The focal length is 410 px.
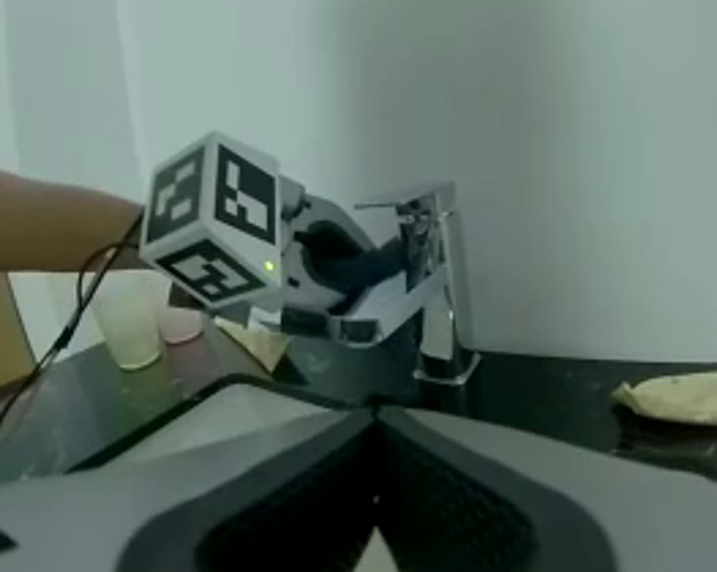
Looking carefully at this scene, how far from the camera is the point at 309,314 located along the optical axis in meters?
0.306

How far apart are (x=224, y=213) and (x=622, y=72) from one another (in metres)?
0.322

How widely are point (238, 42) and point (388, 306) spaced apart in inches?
16.00

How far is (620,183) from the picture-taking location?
11.93 inches

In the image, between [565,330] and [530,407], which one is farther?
[565,330]

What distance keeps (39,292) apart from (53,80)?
0.343 m

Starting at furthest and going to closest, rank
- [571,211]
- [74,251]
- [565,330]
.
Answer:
[565,330] → [571,211] → [74,251]

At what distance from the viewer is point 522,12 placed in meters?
0.289

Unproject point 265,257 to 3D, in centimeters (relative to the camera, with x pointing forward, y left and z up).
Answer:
(24.1, 5.5, 1.6)

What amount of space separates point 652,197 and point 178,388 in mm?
510

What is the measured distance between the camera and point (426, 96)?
362mm

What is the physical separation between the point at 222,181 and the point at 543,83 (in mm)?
276

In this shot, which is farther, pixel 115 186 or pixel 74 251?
pixel 115 186

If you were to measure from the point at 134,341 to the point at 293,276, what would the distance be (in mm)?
315

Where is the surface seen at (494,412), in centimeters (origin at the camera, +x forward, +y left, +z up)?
(32.1, -10.8, -10.4)

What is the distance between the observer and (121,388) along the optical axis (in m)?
0.459

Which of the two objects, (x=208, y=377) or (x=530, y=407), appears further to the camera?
(x=208, y=377)

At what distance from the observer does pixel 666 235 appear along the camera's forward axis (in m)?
0.297

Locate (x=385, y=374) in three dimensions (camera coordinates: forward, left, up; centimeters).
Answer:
(41.0, -2.7, -8.8)

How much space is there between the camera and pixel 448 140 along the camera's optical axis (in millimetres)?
368

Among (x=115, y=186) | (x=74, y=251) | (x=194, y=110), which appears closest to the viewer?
(x=74, y=251)

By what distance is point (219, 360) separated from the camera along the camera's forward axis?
1.625ft

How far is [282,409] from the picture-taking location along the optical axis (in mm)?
406
